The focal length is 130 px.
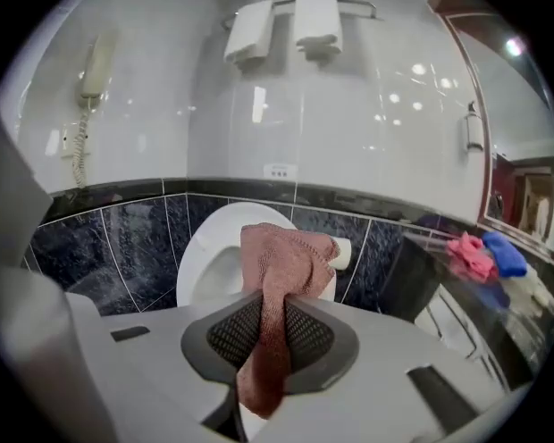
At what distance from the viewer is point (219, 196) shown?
0.465 m

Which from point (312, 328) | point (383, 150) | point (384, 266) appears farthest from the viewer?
point (384, 266)

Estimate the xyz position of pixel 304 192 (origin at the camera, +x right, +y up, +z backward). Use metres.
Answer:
(0.078, 0.083, -0.378)

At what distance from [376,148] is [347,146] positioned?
8.3 cm

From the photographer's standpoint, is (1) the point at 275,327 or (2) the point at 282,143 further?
(2) the point at 282,143

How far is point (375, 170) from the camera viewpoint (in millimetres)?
308

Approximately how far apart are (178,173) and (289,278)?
58.5cm

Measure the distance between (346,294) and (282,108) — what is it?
645 mm

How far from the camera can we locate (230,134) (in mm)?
393

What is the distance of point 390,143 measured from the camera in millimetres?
274

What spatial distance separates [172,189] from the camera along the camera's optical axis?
0.440 meters

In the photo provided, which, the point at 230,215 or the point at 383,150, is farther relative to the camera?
the point at 383,150

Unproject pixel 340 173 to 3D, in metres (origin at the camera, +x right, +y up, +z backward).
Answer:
(0.175, 0.131, -0.339)

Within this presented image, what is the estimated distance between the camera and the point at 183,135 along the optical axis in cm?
42.3

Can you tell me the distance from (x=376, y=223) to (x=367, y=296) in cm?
27.3

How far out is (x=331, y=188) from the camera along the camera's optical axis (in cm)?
35.4

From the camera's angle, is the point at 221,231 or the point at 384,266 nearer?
the point at 221,231

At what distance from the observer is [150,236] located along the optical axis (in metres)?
0.377

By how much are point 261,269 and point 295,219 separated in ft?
1.021

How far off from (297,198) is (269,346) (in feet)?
1.155

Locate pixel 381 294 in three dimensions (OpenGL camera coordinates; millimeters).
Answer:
(374, -260, -378)

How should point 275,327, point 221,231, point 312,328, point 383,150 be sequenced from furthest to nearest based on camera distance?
point 383,150
point 221,231
point 275,327
point 312,328

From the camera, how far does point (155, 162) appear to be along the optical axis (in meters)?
0.351
